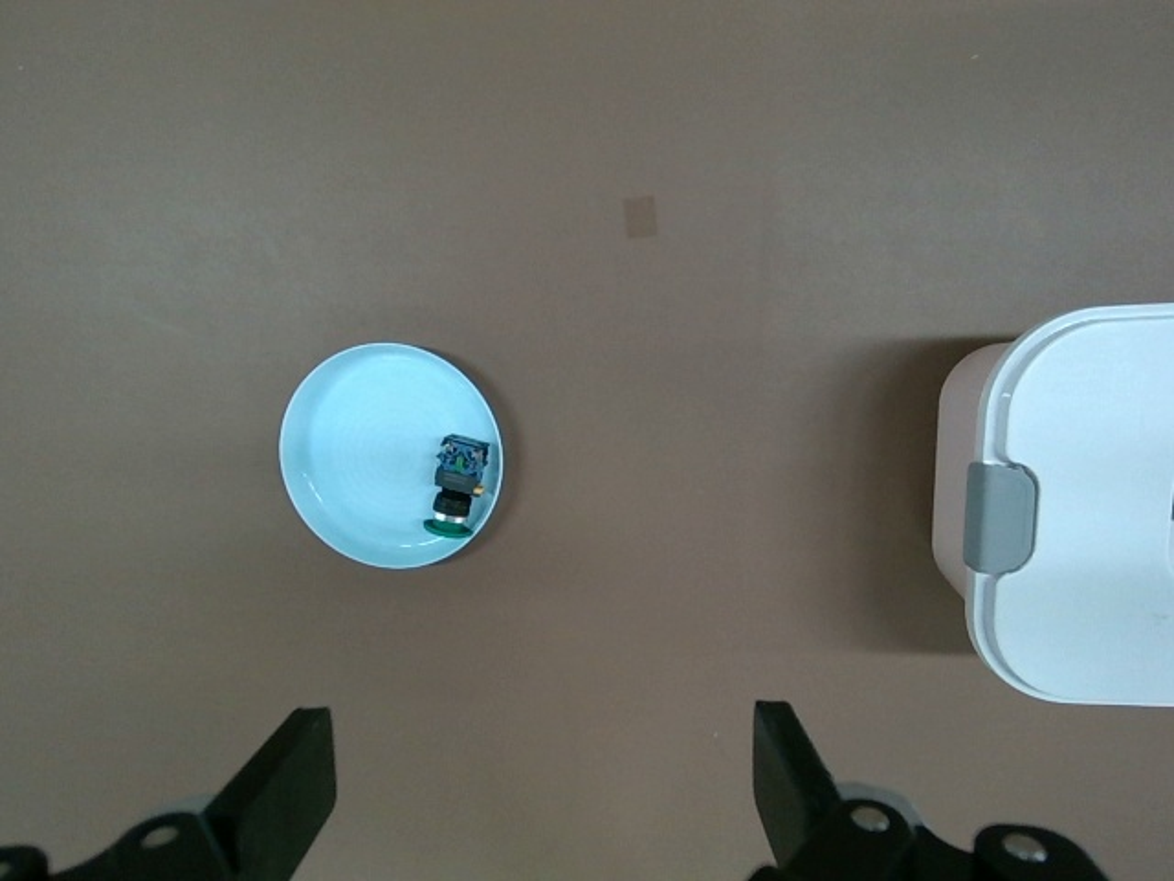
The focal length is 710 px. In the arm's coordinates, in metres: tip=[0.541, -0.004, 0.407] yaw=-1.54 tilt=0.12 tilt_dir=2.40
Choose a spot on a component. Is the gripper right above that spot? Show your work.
Component: at (455, 483)
Spot straight below the gripper: (624, 435)
Gap right in the image ≈ -0.130 m
Gap up in the image ≈ -0.032 m
Image right, in the arm's axes = (cos(yaw), sin(yaw)) = (cos(-1.54), sin(-1.54)) = (0.031, -1.000)
Image up, in the arm's axes = (-sin(yaw), cos(yaw)) = (1.000, 0.031)
Move = gap right * image right + gap up * image up = -0.130 * (0.031, -1.000) + (-0.032) * (1.000, 0.031) = (-0.036, 0.129) m
Goal = tip + move = (0.541, -0.004) + (-0.036, 0.129) = (0.505, 0.125) m
Length of the move = sqrt((-0.036)^2 + 0.129^2) = 0.134 m
Lined up (within 0.02 m)? 0.134 >= 0.02, so no
